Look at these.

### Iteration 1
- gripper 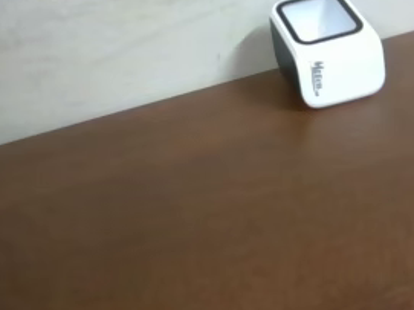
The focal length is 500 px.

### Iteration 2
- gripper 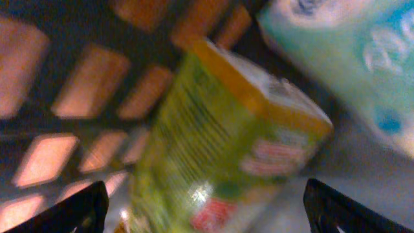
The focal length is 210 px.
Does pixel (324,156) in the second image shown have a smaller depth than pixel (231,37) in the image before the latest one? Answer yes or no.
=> yes
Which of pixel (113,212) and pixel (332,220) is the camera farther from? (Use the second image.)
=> pixel (113,212)
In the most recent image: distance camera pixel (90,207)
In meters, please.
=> 0.080m
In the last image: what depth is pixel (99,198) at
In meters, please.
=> 0.086m
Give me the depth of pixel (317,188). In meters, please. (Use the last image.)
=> 0.085m
